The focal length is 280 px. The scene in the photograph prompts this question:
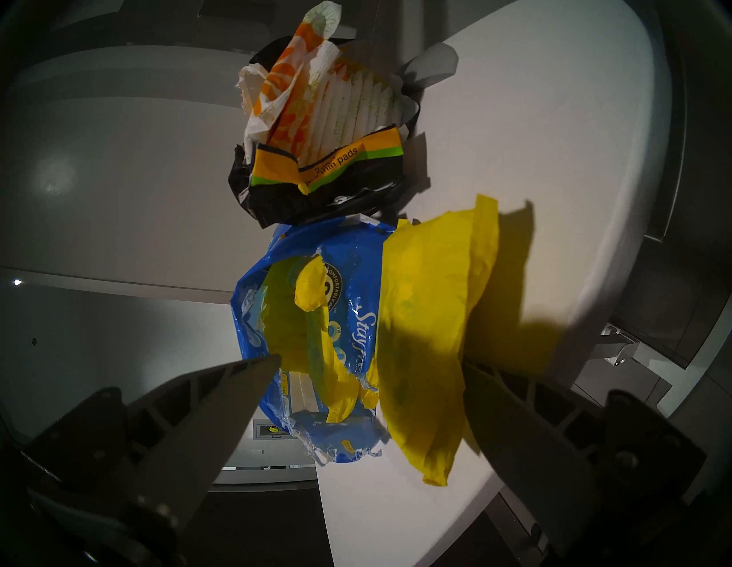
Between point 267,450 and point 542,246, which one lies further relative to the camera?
point 267,450

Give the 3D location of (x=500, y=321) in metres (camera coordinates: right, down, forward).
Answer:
(0.052, 0.014, 0.104)

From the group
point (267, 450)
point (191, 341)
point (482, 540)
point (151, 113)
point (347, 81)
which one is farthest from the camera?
point (267, 450)

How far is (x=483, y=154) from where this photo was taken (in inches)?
4.73

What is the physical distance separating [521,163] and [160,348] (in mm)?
2885

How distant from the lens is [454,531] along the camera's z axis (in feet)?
0.38

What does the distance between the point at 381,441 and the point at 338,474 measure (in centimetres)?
12.4

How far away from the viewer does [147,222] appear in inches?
23.08

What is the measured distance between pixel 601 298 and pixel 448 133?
11.8cm

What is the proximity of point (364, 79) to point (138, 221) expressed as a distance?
0.66m

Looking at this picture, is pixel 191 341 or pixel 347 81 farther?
pixel 191 341

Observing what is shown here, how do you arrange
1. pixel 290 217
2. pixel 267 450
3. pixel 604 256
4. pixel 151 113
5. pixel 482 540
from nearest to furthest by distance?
pixel 604 256
pixel 290 217
pixel 151 113
pixel 482 540
pixel 267 450

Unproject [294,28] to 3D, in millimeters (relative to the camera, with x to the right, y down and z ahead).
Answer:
(-80, -289, 265)

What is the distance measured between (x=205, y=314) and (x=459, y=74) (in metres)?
2.54

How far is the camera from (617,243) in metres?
0.07

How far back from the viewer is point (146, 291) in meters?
0.64

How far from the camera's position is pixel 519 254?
9.8 centimetres

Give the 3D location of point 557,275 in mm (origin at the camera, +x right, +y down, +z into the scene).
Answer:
(61, -3, 83)

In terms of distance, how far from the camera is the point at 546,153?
0.09 metres

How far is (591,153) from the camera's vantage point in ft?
0.24

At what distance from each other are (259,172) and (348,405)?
0.15m

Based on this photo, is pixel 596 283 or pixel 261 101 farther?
pixel 261 101

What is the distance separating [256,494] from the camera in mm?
1017
